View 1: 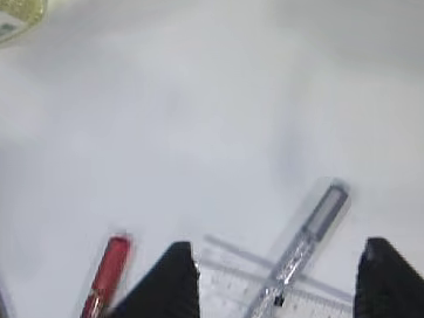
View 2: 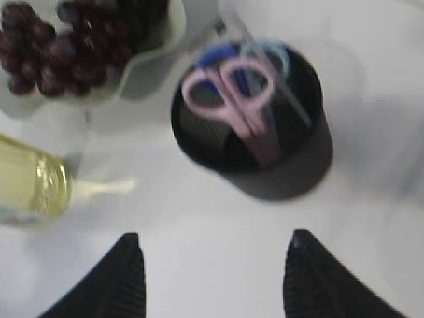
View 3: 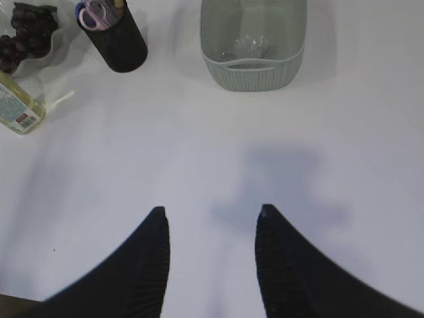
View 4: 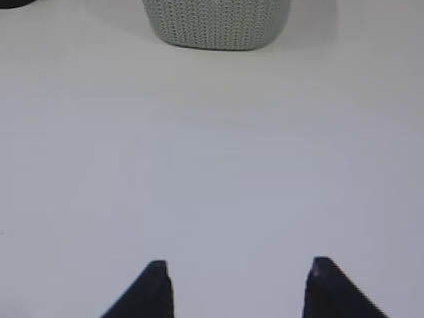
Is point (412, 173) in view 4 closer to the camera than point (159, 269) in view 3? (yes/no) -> no
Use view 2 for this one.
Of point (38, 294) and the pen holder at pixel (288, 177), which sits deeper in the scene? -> point (38, 294)
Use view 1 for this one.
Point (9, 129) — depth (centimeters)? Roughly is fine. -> 39 cm
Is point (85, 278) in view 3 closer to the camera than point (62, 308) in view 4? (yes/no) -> yes
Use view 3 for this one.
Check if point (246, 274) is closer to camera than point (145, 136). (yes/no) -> yes
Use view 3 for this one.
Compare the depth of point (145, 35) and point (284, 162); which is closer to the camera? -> point (284, 162)
